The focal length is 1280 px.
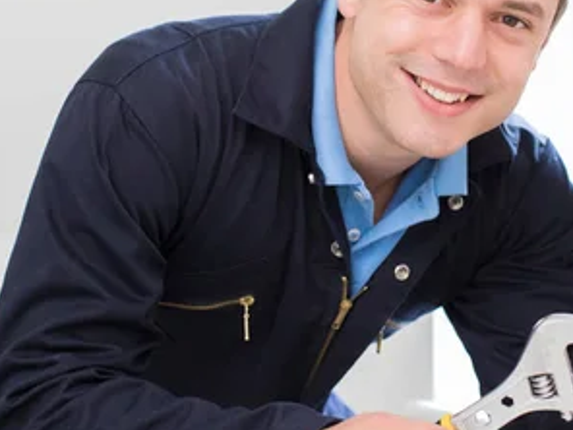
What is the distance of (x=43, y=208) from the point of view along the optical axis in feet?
3.40

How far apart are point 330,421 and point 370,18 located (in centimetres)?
39

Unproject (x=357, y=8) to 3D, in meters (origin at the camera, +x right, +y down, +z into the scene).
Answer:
(0.06, -0.19, 1.15)

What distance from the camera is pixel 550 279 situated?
4.20 feet

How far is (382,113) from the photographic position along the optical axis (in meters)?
1.12

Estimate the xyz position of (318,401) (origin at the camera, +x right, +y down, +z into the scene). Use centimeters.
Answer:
(3, 20, 137)

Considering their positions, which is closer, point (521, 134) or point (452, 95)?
point (452, 95)

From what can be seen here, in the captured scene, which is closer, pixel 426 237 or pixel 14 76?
pixel 426 237

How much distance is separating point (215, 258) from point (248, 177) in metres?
0.08

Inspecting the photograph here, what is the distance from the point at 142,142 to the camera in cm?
106

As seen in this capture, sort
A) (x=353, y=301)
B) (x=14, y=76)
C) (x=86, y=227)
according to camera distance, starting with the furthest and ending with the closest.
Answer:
(x=14, y=76), (x=353, y=301), (x=86, y=227)

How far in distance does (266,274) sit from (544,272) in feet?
0.99

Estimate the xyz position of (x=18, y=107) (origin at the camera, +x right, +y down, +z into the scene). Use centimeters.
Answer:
(-41, -16, 198)

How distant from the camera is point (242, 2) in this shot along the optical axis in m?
2.05

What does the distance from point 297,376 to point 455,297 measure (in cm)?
20

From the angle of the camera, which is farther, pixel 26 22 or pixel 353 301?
pixel 26 22

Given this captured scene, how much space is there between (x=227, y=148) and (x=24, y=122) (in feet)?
3.11

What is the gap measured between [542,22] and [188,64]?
12.1 inches

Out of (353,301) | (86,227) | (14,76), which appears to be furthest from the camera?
(14,76)

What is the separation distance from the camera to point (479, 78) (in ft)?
3.56

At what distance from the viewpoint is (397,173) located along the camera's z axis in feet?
4.07

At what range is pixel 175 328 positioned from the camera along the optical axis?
1.22m

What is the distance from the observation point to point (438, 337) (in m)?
2.12
